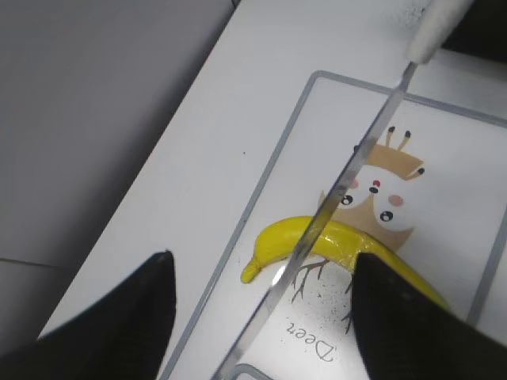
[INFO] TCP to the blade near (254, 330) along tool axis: 18.8 cm
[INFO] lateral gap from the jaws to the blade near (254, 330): 0.5 cm to the left
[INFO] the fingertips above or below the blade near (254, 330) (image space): above
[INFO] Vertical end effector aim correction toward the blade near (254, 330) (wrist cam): down
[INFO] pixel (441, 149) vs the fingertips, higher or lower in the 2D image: higher
